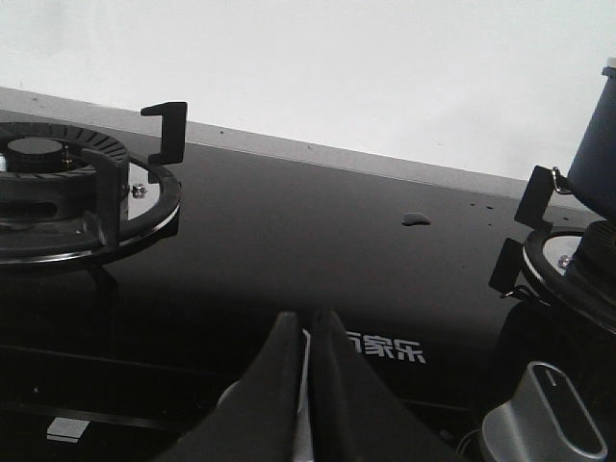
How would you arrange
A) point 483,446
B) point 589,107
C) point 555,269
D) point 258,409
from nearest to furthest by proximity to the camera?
point 258,409 < point 483,446 < point 555,269 < point 589,107

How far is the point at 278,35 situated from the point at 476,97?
23.4 centimetres

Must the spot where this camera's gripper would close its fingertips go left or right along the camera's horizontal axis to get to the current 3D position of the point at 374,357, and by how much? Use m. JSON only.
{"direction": "right", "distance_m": 0.032}

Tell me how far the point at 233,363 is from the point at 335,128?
1.273 feet

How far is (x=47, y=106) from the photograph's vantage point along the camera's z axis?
0.504 m

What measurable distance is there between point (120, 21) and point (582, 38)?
497 mm

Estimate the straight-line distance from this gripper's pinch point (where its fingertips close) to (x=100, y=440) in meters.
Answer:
0.100

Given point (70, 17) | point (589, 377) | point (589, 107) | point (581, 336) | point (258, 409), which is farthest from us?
point (589, 107)

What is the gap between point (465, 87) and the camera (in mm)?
539

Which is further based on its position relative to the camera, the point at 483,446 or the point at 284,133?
the point at 284,133

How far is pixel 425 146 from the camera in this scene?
56.6 centimetres

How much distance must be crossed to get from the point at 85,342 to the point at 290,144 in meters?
0.363

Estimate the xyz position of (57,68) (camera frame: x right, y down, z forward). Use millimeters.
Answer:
(-276, -157, 526)

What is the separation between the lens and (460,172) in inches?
22.18

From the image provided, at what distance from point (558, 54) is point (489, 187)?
6.42 inches

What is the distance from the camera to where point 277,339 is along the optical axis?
3.78 inches

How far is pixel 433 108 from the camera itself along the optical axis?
21.56 inches

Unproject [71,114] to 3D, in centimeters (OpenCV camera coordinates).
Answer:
(-24.5, -10.1, 49.5)

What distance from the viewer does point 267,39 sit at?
1.690ft

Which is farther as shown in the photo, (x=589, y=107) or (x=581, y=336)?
(x=589, y=107)

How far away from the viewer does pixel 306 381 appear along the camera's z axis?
10.8 centimetres

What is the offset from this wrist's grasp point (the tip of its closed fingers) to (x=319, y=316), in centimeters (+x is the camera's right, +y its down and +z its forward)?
(0.6, 2.2, 13.6)

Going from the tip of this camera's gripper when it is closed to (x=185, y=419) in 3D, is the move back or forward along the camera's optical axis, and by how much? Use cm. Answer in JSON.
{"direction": "forward", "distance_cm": 6.4}

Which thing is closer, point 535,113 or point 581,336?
point 581,336

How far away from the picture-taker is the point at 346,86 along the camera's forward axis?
0.536 meters

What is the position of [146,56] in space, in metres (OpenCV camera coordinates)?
(-0.176, -0.170, 0.521)
